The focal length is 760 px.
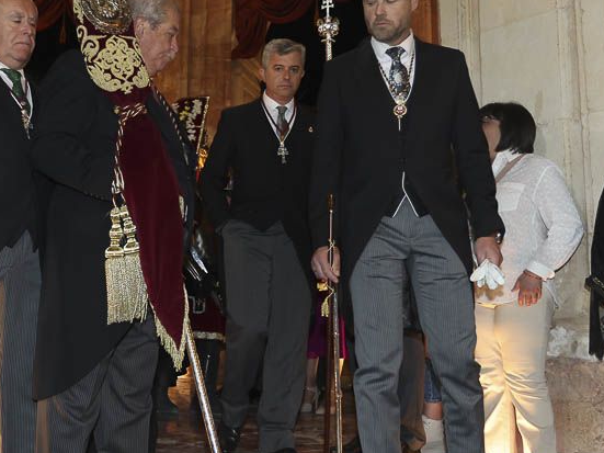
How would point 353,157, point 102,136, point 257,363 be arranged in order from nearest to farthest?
point 102,136, point 353,157, point 257,363

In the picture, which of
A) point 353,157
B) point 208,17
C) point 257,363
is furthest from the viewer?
point 208,17

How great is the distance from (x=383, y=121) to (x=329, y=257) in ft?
1.74

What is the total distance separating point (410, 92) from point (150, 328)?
4.12 ft

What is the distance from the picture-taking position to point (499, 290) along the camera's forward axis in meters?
3.47

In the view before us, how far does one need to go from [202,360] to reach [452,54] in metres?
2.71

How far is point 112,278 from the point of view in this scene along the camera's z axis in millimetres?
2300

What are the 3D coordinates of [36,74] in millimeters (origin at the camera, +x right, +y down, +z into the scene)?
(-3889, -2239, 10645)

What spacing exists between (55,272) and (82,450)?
1.89ft

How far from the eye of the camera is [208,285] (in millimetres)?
3751

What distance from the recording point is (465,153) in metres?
2.84

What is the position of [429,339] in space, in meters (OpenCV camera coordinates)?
(0.43, 0.39, 2.76)

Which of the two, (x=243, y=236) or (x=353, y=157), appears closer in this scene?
(x=353, y=157)

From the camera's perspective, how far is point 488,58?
165 inches

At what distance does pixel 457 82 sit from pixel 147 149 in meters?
1.16

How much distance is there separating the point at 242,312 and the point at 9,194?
63.1 inches

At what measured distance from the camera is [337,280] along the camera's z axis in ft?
9.45

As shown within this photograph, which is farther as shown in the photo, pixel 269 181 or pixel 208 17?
pixel 208 17

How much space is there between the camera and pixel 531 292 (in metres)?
3.42

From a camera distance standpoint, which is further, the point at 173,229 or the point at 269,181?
the point at 269,181

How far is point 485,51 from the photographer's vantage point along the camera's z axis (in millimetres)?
4202

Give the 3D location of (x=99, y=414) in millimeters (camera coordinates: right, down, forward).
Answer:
(-671, 619, 2475)

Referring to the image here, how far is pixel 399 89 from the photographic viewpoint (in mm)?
2833
